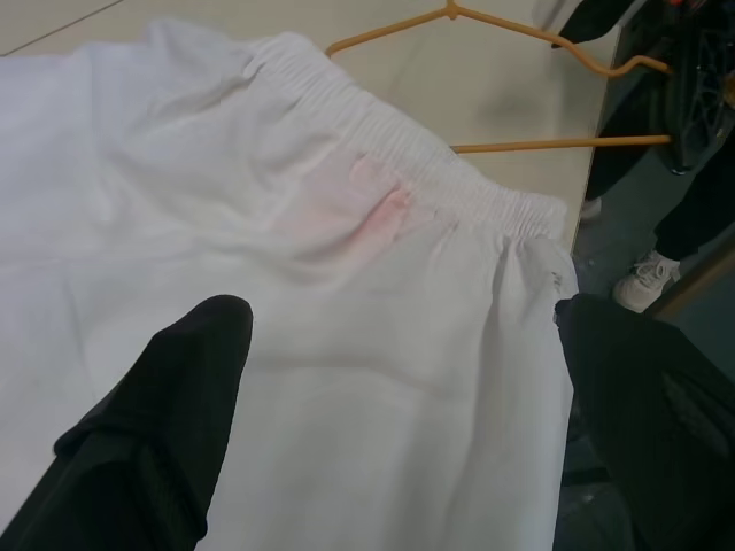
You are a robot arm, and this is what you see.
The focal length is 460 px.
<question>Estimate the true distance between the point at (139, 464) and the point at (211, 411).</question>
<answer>Approximately 20 millimeters.</answer>
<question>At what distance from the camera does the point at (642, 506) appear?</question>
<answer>69 millimeters.</answer>
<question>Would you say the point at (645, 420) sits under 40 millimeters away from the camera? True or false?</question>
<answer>False</answer>
